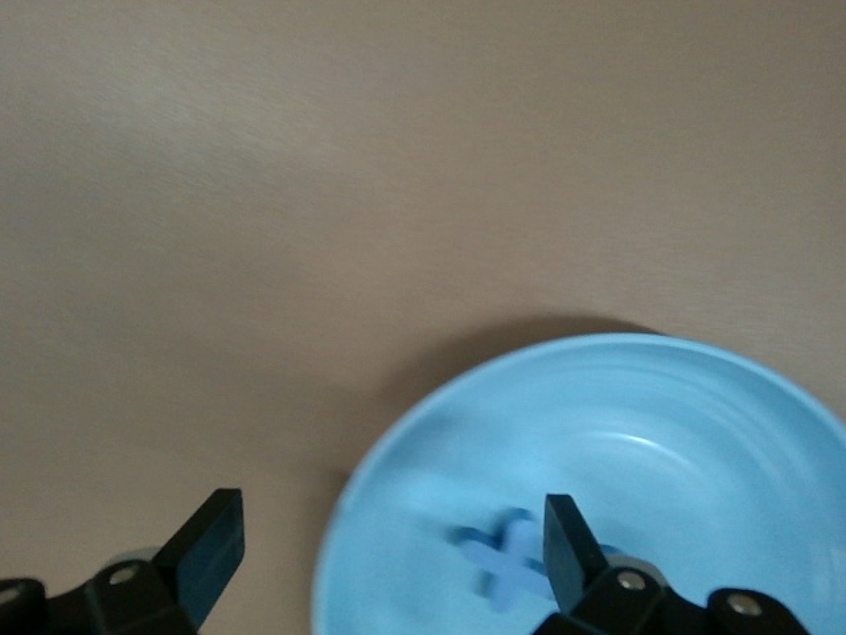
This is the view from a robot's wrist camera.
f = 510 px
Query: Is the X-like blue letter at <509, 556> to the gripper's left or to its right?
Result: Looks like right.
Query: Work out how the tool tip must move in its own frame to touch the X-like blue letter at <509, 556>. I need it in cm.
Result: It's 4.0 cm to the right, 2.5 cm down and 2.1 cm forward in the gripper's frame.
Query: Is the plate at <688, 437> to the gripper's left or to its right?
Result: Looks like right.
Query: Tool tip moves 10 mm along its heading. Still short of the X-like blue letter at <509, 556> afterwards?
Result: Yep
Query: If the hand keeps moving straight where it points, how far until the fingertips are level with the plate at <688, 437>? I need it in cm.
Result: That'd be 2.0 cm.
